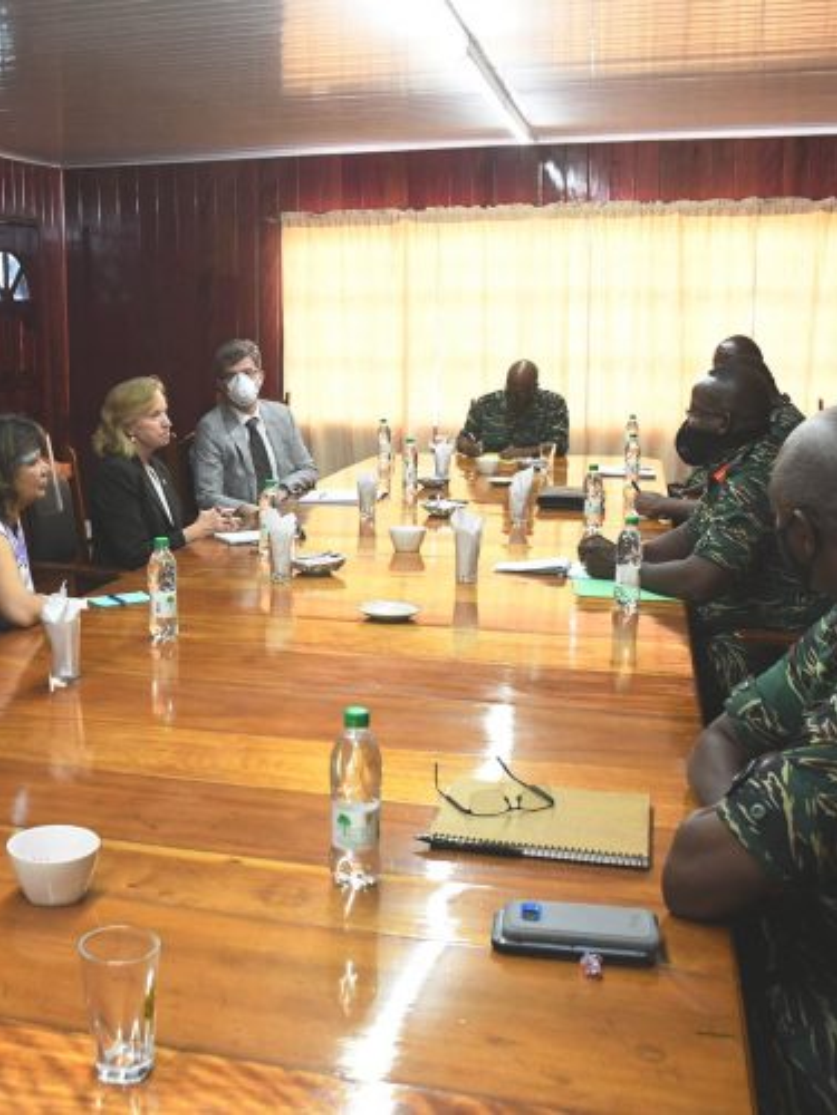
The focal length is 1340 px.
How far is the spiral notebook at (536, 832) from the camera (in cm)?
168.3
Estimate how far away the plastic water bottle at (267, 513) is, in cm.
377.6
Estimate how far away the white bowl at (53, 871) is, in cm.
150.1
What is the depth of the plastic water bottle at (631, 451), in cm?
610.9
